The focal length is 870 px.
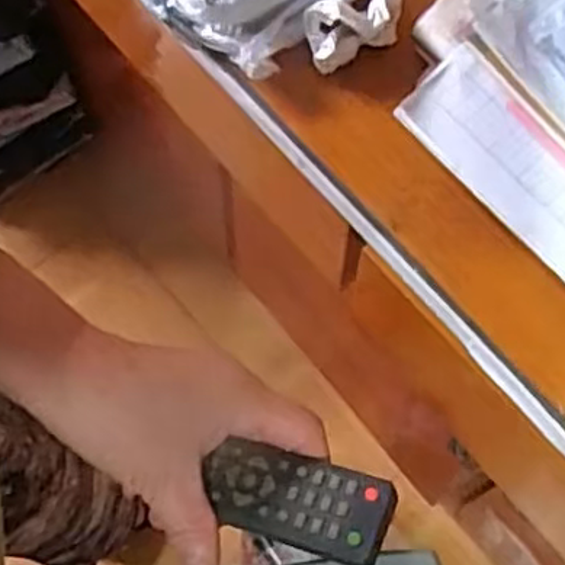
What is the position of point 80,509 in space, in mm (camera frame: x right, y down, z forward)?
(-200, 226, 875)

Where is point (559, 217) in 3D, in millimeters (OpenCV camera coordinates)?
(149, -35, 462)

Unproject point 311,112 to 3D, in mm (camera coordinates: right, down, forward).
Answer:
(19, -108, 560)

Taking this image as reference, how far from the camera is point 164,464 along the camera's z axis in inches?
14.61

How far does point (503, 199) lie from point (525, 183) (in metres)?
0.015

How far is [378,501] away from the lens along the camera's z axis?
1.219 feet

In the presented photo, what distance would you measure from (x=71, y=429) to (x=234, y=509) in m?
0.080

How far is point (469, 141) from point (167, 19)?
0.714ft

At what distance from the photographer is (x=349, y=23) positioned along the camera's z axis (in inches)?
21.69

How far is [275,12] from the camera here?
1.815 ft

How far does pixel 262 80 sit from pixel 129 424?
0.273m

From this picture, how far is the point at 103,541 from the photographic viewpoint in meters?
1.006

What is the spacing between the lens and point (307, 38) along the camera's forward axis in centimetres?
56.7

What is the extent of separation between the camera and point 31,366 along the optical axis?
362mm

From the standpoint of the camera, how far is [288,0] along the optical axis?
0.556 meters

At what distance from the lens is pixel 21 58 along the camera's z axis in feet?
4.079

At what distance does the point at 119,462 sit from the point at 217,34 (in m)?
0.296
